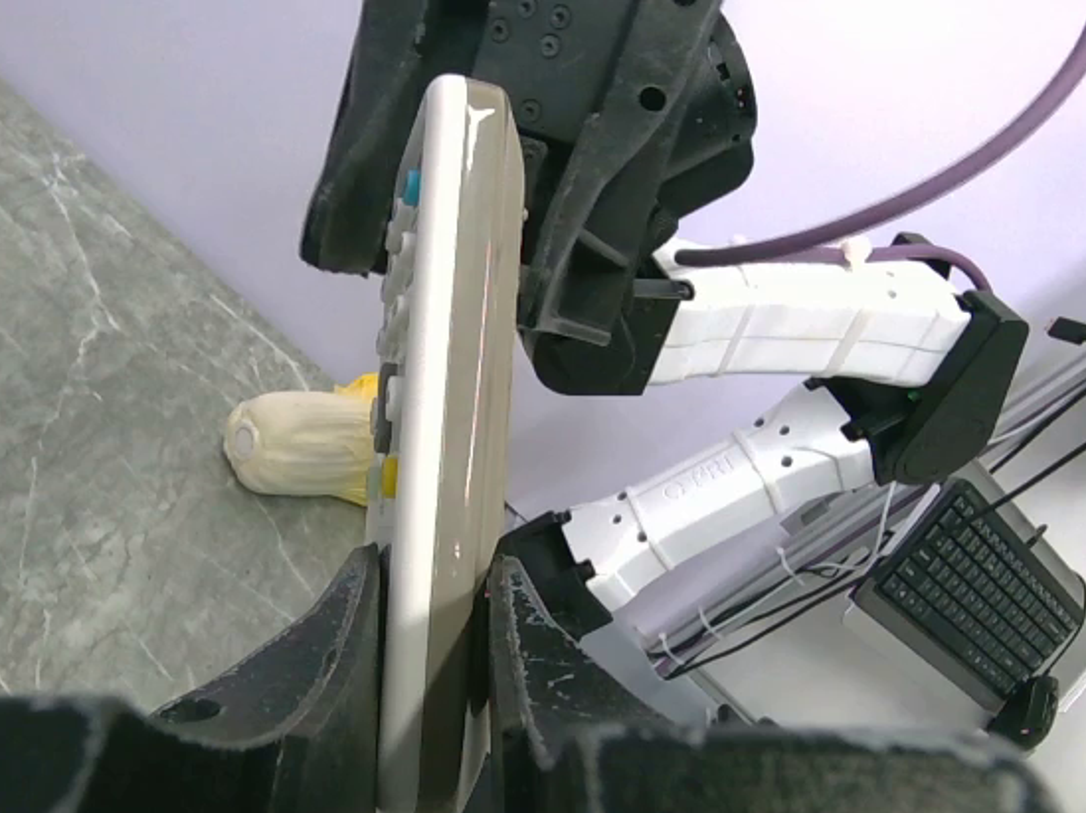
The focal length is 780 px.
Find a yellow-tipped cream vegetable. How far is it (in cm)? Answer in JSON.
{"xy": [293, 444], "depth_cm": 55.2}
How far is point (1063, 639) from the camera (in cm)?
82.4
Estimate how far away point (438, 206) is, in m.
0.123
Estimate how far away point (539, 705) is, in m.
0.080
